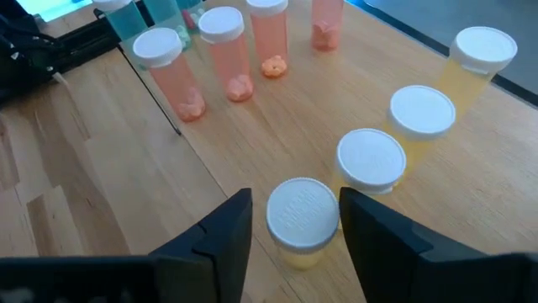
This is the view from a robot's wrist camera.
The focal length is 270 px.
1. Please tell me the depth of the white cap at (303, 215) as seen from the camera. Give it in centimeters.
About 10.1 cm from the camera.
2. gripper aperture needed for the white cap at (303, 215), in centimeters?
It measures about 2.7 cm.
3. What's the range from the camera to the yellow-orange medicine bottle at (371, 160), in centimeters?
Around 10.4 cm.
